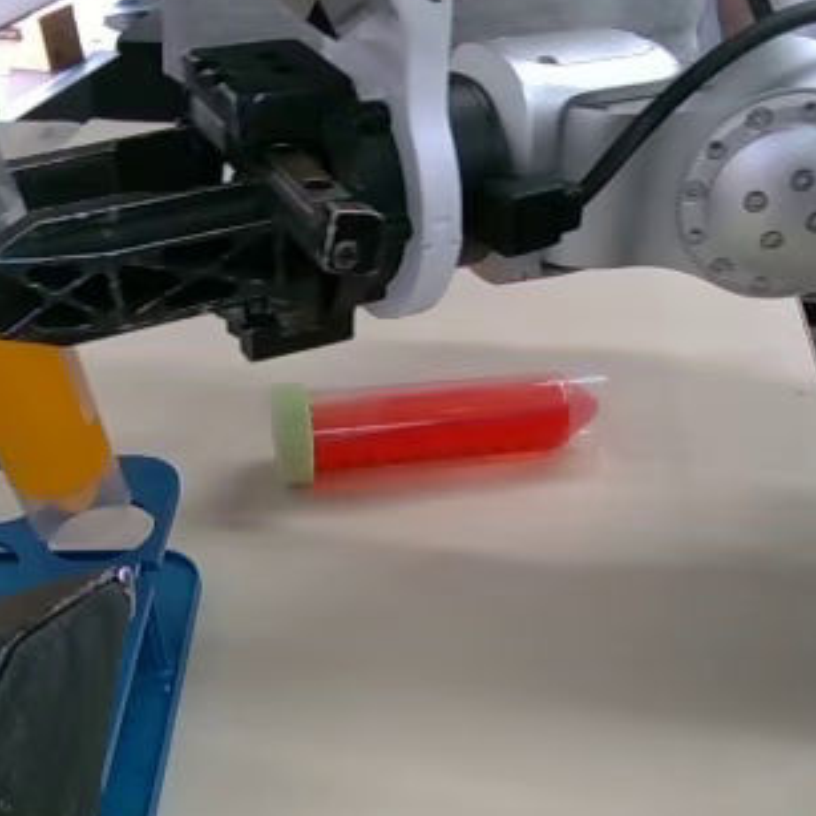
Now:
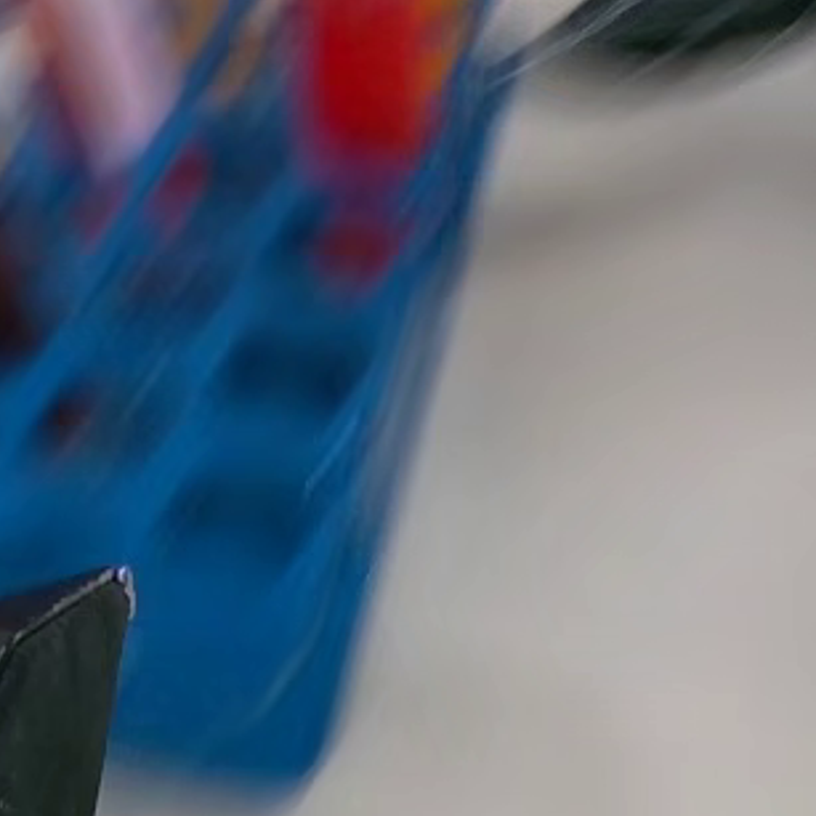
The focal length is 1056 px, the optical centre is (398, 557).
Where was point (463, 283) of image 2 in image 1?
[172, 809]
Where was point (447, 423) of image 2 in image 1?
out of view
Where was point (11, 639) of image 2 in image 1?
on the gripper
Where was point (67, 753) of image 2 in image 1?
on the gripper
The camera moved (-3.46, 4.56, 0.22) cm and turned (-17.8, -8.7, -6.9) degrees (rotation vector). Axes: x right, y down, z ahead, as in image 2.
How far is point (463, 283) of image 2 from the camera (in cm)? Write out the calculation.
Same point in image 1: (172, 809)
Lens distortion: small
Corrected for the turn = (172, 809) rotated by (17.8, 8.7, 6.9) degrees = (332, 456)
Disparity in y = 456 - 283 = 173 px
Pixels from centre = 456 - 557 = -101 px
Depth = (focal length * move down - pixels from centre * move ahead) / disparity = (1056 * 4.56 - (-101) * 0.22) / 173 = (4815.36 - (-22.22)) / 173 = 4837.58 / 173 = 28.0 cm
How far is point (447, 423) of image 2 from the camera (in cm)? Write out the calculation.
Same point in image 1: out of view, so can't triangulate
Depth ≈ 24.9 cm
